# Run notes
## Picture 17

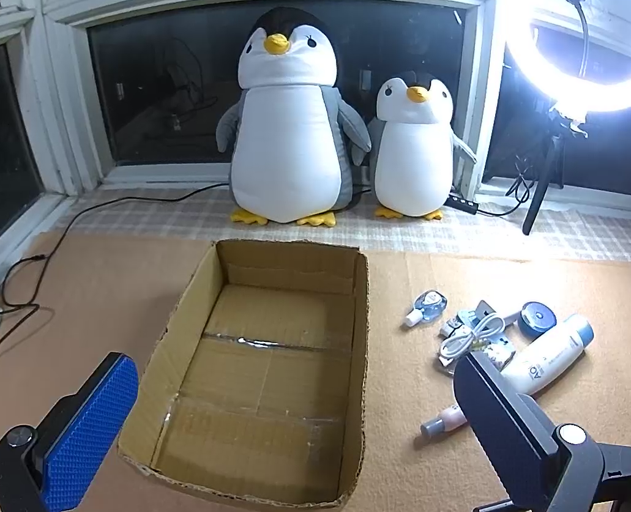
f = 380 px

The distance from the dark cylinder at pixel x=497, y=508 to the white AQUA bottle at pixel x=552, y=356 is 16.9 cm.
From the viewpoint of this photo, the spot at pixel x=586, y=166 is 59.1 cm away.
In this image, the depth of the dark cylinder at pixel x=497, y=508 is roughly 22.0 cm.
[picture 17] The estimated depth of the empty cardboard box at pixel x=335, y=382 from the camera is 33.5 cm.
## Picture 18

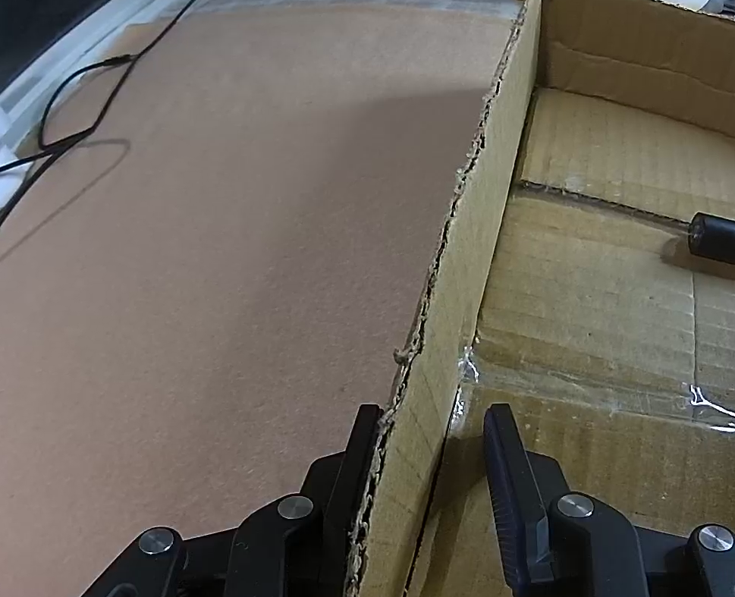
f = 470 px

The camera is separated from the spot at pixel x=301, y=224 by 18.4 cm.
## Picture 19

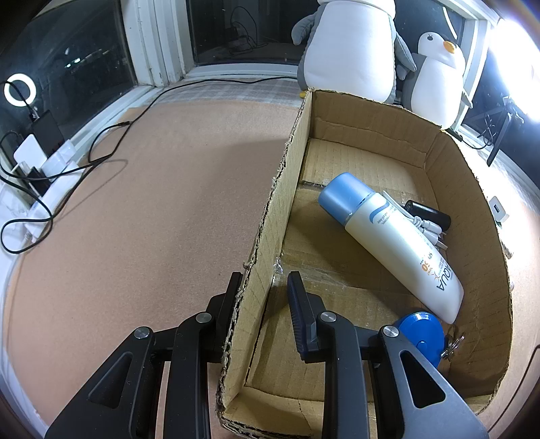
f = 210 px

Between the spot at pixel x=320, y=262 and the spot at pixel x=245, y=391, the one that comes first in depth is the spot at pixel x=245, y=391.
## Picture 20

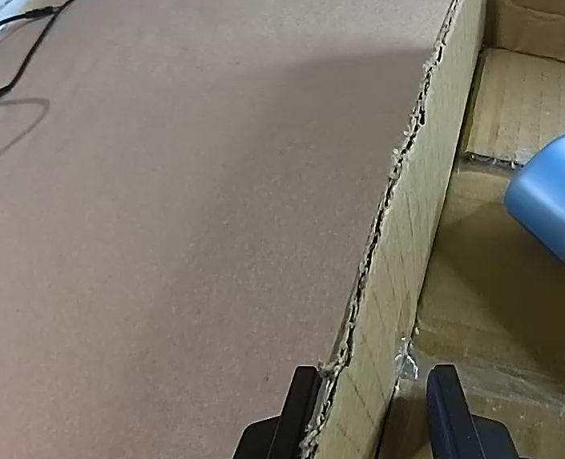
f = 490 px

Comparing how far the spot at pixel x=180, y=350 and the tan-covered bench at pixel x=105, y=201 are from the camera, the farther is the tan-covered bench at pixel x=105, y=201.
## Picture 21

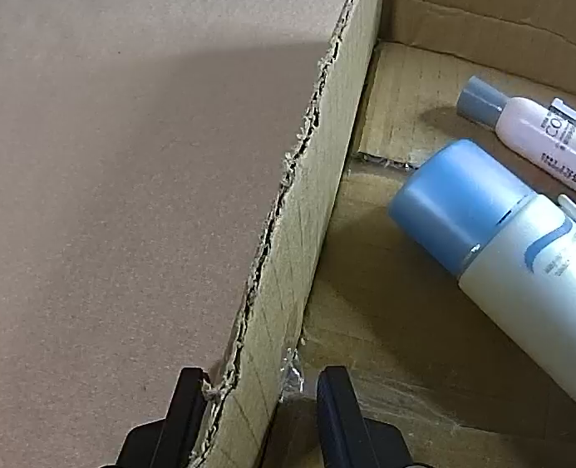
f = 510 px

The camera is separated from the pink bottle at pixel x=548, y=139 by 16.1 cm.
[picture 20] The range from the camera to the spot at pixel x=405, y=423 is 12.0 cm.
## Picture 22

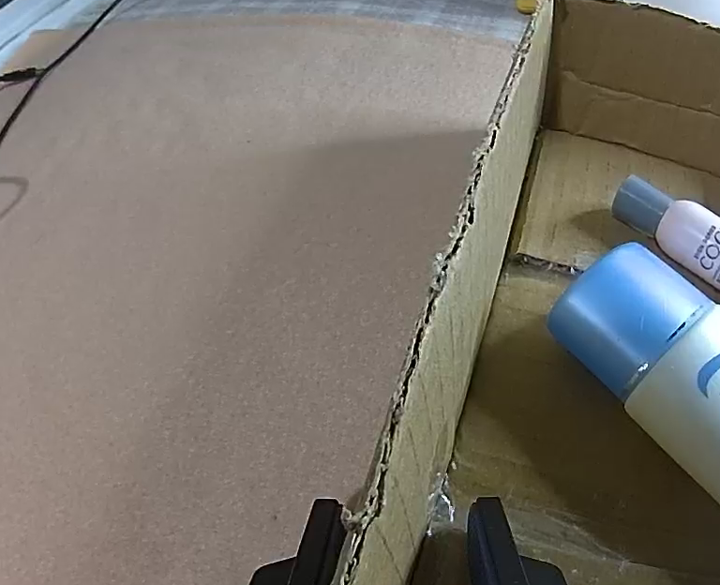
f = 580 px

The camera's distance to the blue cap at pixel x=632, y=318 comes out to 12.7 cm.
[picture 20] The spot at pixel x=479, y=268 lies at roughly 14.2 cm from the camera.
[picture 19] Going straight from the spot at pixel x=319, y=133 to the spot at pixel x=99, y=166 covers 30.1 cm.
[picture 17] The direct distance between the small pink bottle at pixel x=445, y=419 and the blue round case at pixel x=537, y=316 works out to 18.6 cm.
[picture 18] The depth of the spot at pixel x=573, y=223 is 16.1 cm.
